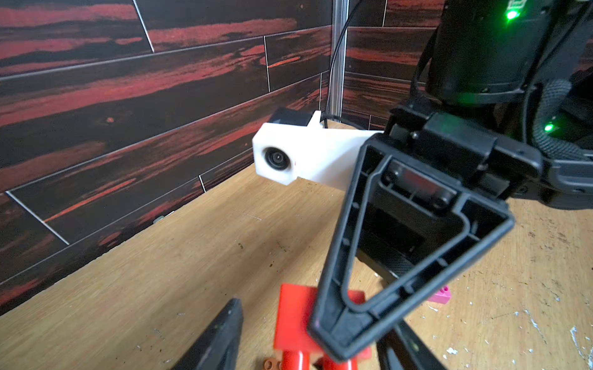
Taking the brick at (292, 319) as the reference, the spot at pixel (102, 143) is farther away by 24.3 cm.
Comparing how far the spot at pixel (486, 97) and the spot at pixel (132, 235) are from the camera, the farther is the spot at pixel (132, 235).
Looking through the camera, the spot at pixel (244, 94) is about 47.4 cm away.
